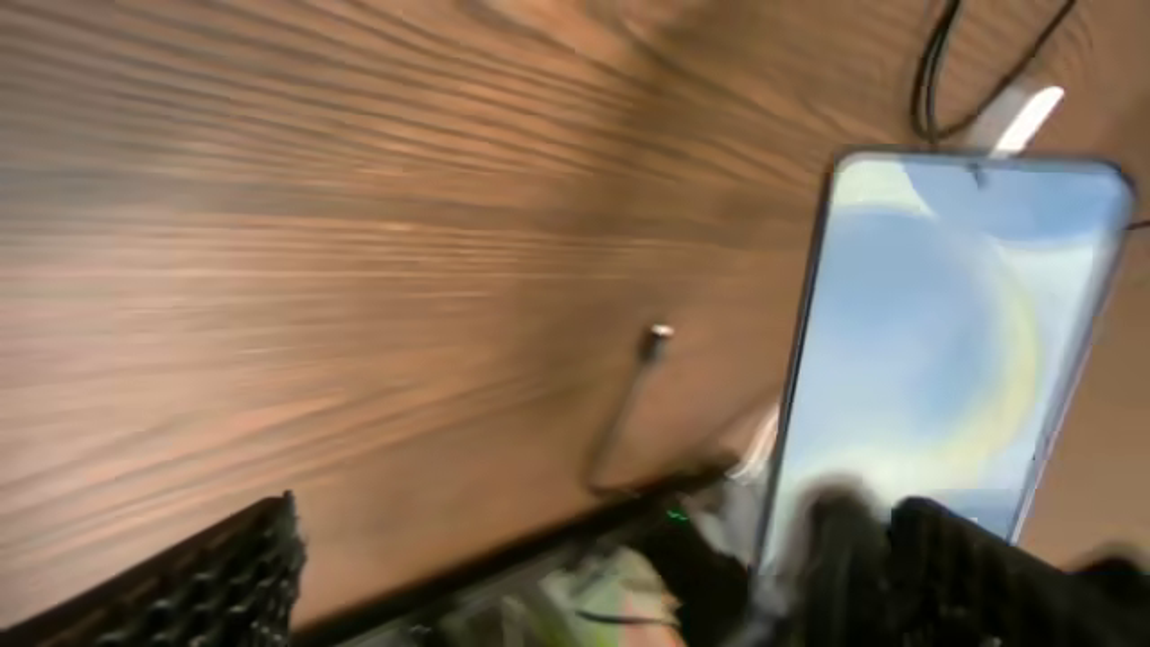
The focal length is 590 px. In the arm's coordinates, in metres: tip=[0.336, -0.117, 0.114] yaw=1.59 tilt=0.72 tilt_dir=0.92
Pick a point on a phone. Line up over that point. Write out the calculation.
Phone: at (967, 241)
Spot straight below the gripper: (318, 155)
Offset right in the picture: about 0.135 m
Offset up in the picture: about -0.011 m
Picture right, in the arm's axes = (cos(yaw), sin(yaw)) = (cos(1.59), sin(1.59)) = (-0.019, 1.000)
Picture up, in the arm's axes = (-sin(yaw), cos(yaw)) = (-1.000, -0.019)
Move = offset right * picture right + offset up * picture up = 0.135 * (-0.019, 1.000) + (-0.011) * (-1.000, -0.019) = (0.008, 0.135) m
Goal = tip + move = (0.336, -0.117) + (0.008, 0.135) = (0.344, 0.018) m
Distance to move = sqrt(0.008^2 + 0.135^2) = 0.135 m
Lined up to begin with (within 0.02 m)? 0.135 >= 0.02, so no
